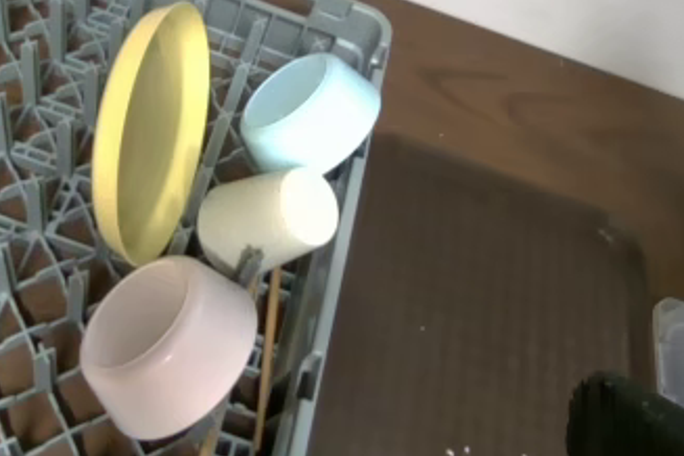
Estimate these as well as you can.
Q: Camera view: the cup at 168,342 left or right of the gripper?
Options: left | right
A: left
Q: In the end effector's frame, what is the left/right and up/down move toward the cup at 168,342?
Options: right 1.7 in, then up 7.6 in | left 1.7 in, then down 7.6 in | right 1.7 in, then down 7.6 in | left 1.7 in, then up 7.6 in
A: left 1.7 in, then down 7.6 in
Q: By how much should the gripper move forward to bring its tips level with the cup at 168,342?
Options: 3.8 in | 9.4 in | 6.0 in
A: 9.4 in
